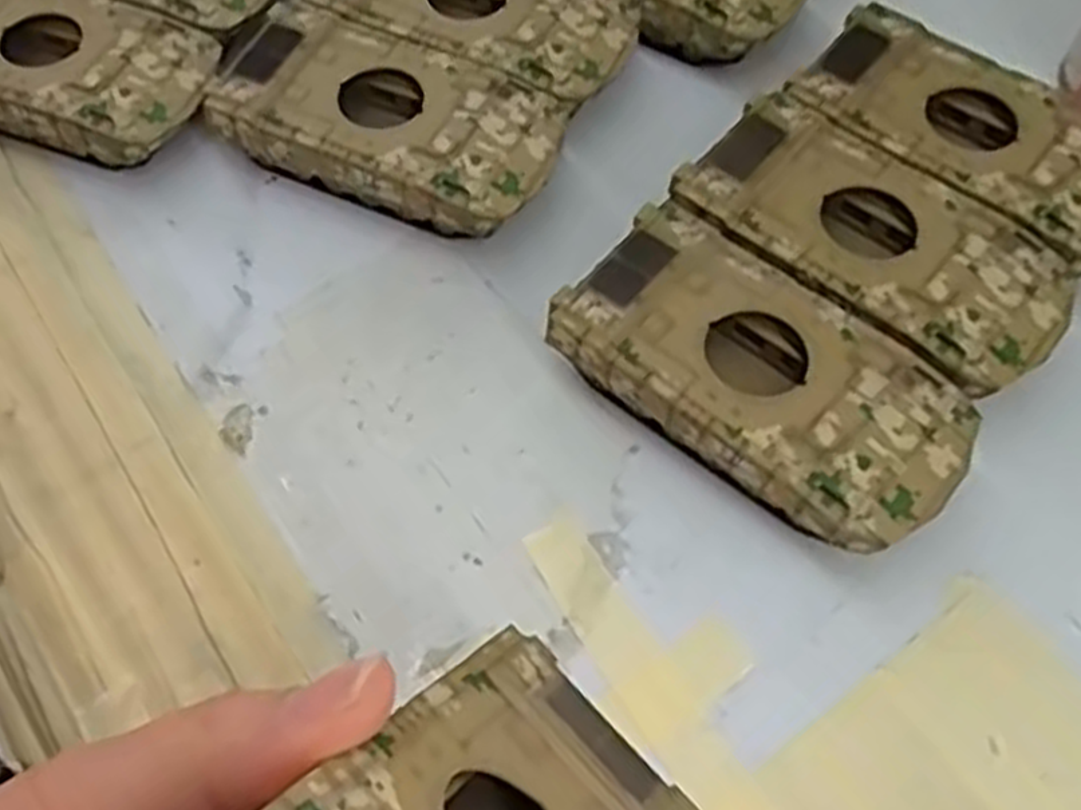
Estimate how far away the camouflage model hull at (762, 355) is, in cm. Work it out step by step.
Opposite edges: (600, 262), (946, 504)
Physical size ≈ 10.5 cm
Apparent size = √((946 - 600)² + (504 - 262)²) = 422 px
Focal length ≈ 1070 px
Depth = focal length · physical size / apparent size = 1070 · 10.5 / 422 = 26.6 cm
